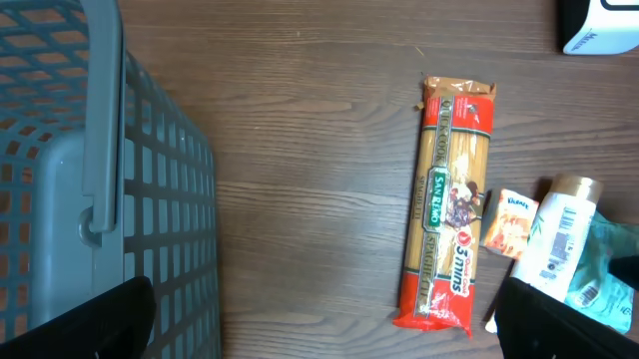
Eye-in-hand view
<question>which direction should the robot hand go, and how much, to face the basket near (x=107, y=182) straight on
(Unit: metres) Round it. Tell me briefly.</question>
<answer>Approximately 0.10 metres to the left and 0.00 metres up.</answer>
<question>With respect to the gripper, is the gold cap near (x=577, y=185) located on the left or on the right? Answer in a sentence.</question>
<answer>For the gold cap near (x=577, y=185), it's right.</answer>
<question>In the approach direction, what's the distance between the fingertips and the gold cap near (x=577, y=185)? (Unit: metres) Round it. Tell me briefly.</question>
<answer>Around 0.26 metres forward.</answer>
<question>What distance separates the basket near (x=107, y=182) from the camera? (Unit: metres) Round it. Answer in a sentence.</question>
<answer>I'd estimate 0.16 metres.</answer>
